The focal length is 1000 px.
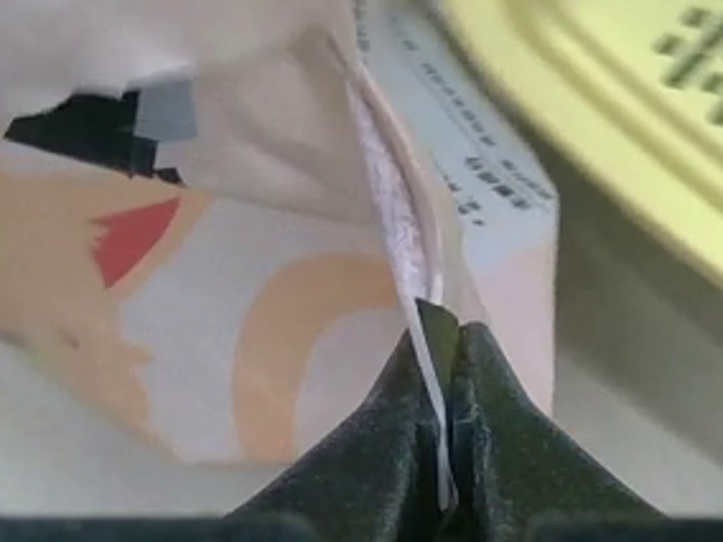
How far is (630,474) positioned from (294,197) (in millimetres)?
178

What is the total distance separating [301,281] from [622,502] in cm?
10.1

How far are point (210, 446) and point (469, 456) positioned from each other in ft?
0.376

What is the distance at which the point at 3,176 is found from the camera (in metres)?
0.186

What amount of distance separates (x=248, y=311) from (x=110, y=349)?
3.5cm

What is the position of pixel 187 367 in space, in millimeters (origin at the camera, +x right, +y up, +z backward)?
(-33, -18, -196)

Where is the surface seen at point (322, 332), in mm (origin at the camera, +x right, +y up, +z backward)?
(-7, -11, -180)

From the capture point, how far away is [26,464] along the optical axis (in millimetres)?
313

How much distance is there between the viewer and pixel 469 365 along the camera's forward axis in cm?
12.3

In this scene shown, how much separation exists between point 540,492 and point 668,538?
5.2 centimetres

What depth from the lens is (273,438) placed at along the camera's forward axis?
19.4cm

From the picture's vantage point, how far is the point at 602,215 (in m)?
0.305

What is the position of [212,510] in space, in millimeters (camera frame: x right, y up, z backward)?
(-44, -71, -305)

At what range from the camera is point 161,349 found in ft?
0.645

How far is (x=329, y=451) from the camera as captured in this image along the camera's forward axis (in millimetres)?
97

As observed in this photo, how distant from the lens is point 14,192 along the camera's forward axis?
0.615ft

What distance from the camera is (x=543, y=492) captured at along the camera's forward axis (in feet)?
0.278
